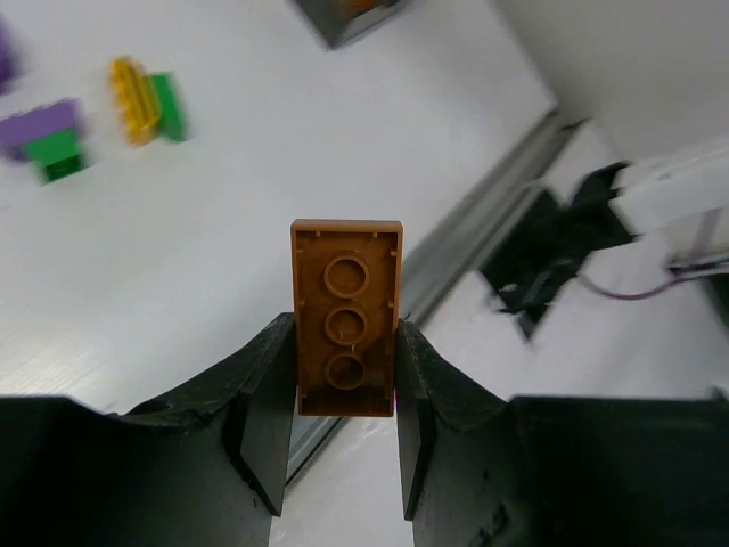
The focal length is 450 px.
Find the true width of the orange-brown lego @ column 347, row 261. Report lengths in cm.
3.1 centimetres
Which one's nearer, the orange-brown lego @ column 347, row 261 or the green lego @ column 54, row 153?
The closer one is the orange-brown lego.
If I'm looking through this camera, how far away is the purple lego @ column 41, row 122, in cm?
31.2 centimetres or so.
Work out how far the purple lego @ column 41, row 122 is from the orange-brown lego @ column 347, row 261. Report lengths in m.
~0.305 metres
